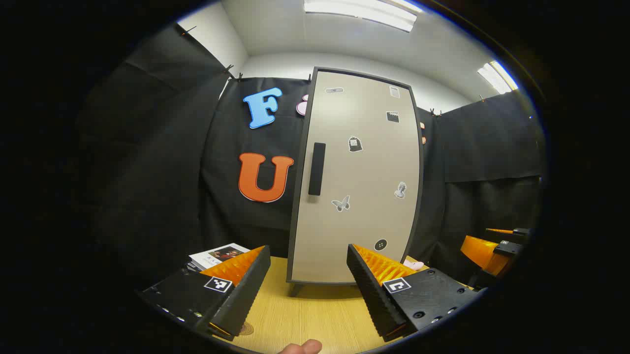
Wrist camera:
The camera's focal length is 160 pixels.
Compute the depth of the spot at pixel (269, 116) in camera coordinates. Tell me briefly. In camera coordinates, the spot at pixel (269, 116) has a depth of 0.935 meters.
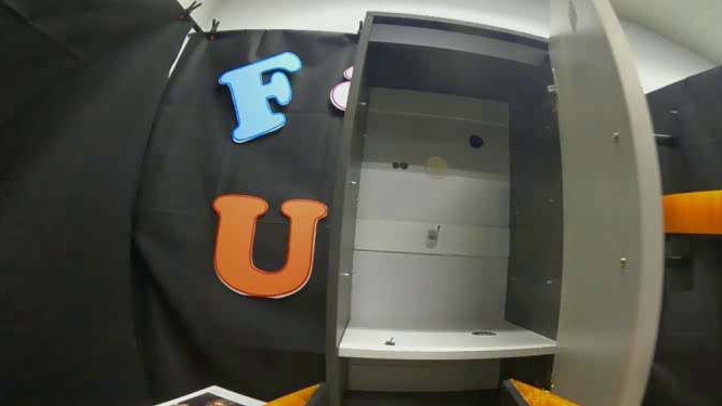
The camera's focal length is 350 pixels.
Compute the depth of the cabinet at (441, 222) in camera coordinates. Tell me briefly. In camera coordinates, the cabinet at (441, 222) has a depth of 0.834 meters.
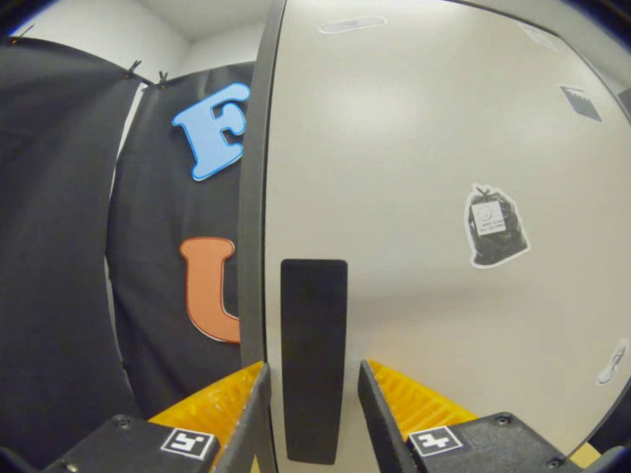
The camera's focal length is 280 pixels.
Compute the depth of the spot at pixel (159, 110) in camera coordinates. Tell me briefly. In camera coordinates, the spot at pixel (159, 110) has a depth of 0.713 meters.
